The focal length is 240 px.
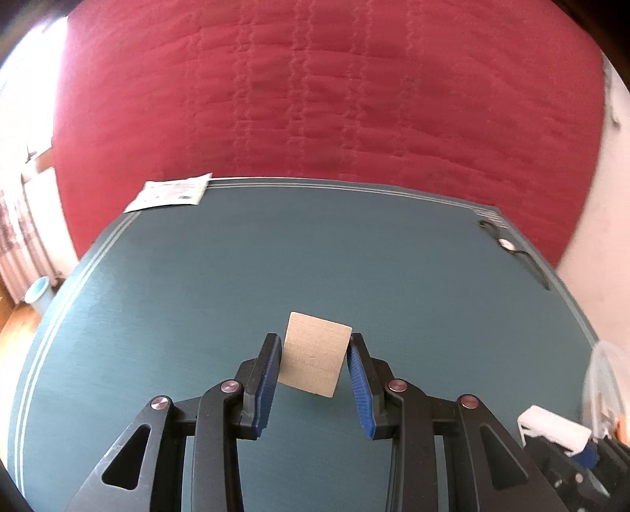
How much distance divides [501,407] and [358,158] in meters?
0.44

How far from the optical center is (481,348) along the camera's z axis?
18.0 centimetres

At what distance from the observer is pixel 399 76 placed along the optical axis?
1.006ft

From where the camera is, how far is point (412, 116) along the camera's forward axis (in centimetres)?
35.7

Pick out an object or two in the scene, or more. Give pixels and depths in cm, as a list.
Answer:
- paper sheet [168,193]: 34.4 cm
- teal table [275,256]: 25.2 cm
- red quilted bed [315,90]: 33.3 cm
- flat tan wooden block [313,364]: 10.9 cm

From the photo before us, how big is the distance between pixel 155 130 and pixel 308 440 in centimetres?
54.9

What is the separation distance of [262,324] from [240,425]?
0.13 m

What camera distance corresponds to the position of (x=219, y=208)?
12.70 inches

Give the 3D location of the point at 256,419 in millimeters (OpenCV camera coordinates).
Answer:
(-19, 46, 67)

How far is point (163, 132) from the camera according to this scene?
34.9 cm

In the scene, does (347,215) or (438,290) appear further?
(347,215)

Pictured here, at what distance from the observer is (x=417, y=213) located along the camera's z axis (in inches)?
14.11

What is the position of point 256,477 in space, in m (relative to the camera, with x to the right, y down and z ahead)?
(-0.035, 0.116, 0.103)

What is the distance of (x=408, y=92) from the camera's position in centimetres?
32.6

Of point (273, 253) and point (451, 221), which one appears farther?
point (451, 221)

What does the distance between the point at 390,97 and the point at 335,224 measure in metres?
0.28

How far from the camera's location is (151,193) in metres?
0.34

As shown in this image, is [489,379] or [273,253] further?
[273,253]
